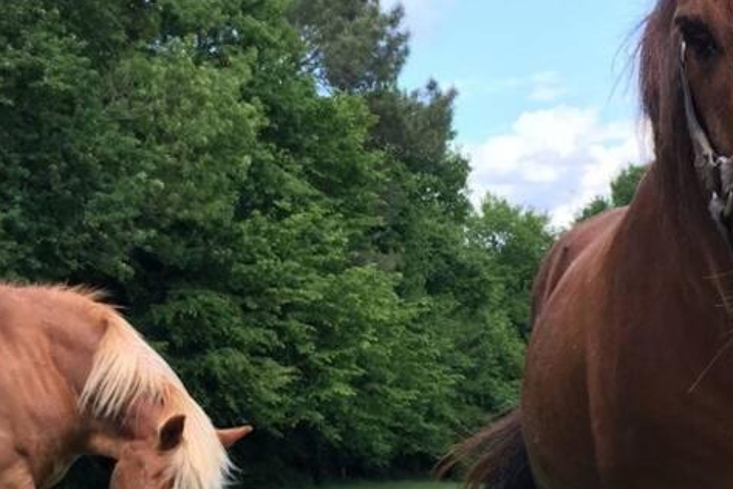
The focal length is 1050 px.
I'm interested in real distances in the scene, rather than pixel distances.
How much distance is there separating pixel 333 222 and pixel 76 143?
12.0 meters

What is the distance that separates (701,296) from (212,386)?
1016 inches

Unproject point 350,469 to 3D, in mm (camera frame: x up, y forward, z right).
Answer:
(-10095, 46669, -745)

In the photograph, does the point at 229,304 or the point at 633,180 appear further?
the point at 633,180

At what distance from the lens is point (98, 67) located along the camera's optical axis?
24.4 metres

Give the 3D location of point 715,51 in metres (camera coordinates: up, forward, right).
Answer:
(0.41, 2.30, 0.74)

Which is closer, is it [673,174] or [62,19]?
[673,174]

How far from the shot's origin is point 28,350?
6.04 meters

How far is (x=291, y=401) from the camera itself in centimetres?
2856

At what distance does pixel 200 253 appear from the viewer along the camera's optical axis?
27.7 metres

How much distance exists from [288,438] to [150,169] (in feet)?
58.6

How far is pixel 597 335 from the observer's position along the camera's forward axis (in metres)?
3.18

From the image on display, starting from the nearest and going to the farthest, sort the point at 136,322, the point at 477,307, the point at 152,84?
the point at 152,84
the point at 136,322
the point at 477,307

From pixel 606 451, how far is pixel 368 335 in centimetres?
2999

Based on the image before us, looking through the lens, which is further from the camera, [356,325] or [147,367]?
[356,325]

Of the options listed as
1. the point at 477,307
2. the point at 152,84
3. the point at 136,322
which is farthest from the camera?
the point at 477,307

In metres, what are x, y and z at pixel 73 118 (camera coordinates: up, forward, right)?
(2.65, 22.22, -6.20)

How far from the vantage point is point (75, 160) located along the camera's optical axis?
22246 millimetres

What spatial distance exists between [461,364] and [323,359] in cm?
1872

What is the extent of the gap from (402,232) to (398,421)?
8232 mm

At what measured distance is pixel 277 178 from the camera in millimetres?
30816

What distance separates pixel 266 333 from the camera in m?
28.2

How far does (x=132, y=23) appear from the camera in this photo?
2710 cm
